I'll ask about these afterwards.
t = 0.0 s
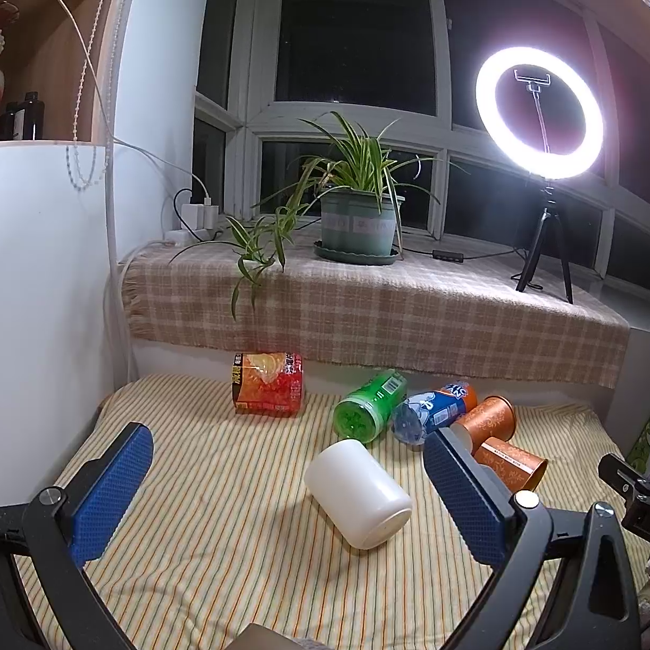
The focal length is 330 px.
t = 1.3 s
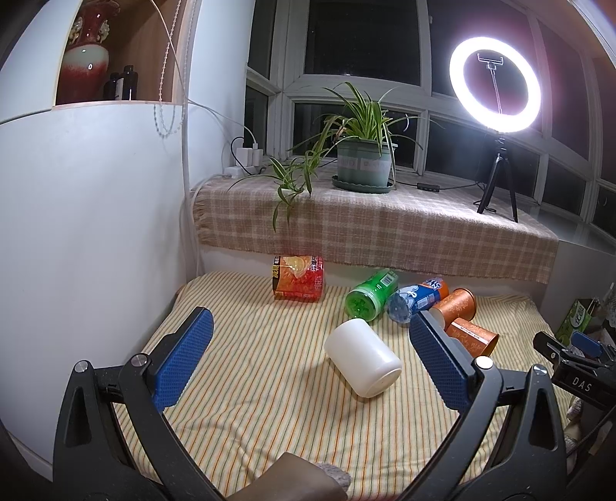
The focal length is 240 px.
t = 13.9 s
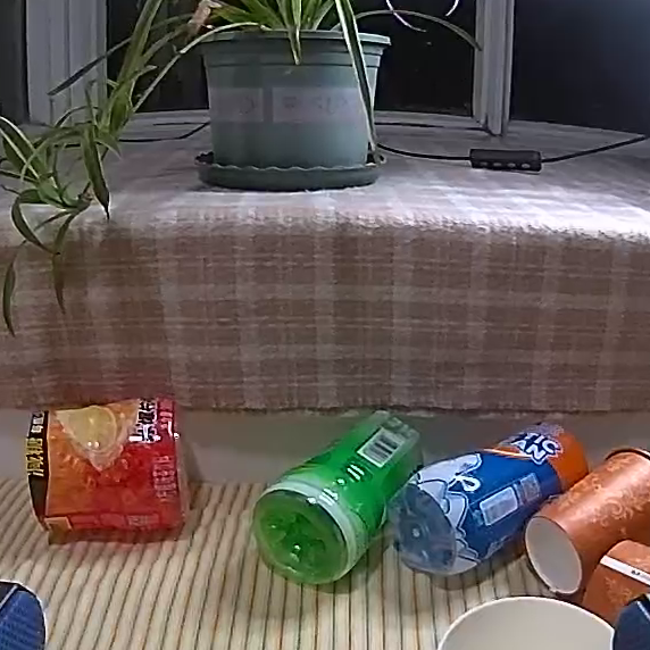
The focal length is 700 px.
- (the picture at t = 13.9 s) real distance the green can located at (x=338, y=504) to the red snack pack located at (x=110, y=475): 0.139 meters
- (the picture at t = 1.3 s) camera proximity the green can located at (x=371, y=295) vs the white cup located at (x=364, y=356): The white cup
